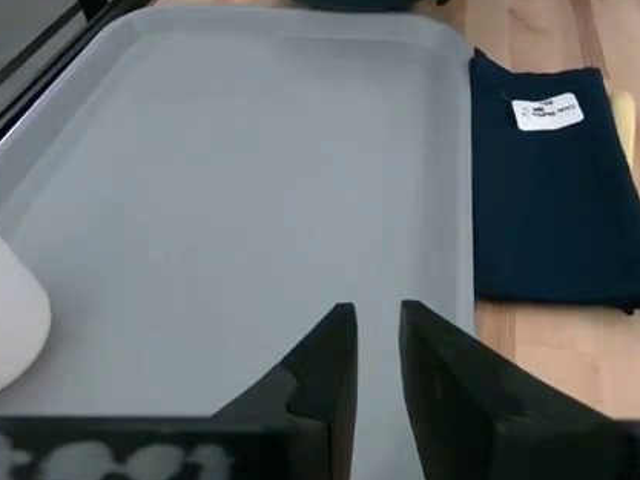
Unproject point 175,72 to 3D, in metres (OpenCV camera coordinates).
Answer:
(-0.136, -0.157, 0.470)

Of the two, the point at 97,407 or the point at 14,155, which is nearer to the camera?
the point at 97,407

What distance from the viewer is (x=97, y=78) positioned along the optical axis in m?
0.464

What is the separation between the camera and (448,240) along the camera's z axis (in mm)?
319

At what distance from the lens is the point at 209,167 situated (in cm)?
38.5

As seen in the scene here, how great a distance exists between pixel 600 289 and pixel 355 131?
215 millimetres

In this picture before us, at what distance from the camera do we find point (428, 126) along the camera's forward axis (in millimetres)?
399

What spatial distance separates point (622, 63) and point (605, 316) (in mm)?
287

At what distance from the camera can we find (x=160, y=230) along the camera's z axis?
34.6cm

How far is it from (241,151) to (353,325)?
12.70 inches

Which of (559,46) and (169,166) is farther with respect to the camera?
(559,46)

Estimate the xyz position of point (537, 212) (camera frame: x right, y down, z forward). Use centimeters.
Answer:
(14.6, -1.9, 32.8)

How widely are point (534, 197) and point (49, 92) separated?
0.397 metres

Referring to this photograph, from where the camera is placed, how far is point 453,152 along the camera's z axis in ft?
1.186

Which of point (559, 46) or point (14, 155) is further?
point (559, 46)

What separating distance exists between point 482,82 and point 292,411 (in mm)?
406

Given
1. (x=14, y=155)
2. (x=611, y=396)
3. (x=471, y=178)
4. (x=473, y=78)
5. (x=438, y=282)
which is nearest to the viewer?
(x=611, y=396)

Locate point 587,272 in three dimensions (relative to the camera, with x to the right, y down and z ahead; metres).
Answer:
(0.161, 0.019, 0.294)

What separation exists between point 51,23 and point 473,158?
8.359ft

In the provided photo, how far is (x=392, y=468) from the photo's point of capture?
237 mm

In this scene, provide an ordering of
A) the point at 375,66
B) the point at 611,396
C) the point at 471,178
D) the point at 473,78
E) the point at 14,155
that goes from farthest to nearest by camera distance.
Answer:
the point at 375,66 > the point at 473,78 > the point at 14,155 > the point at 471,178 > the point at 611,396

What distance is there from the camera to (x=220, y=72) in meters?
0.467

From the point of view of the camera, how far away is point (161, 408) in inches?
10.44
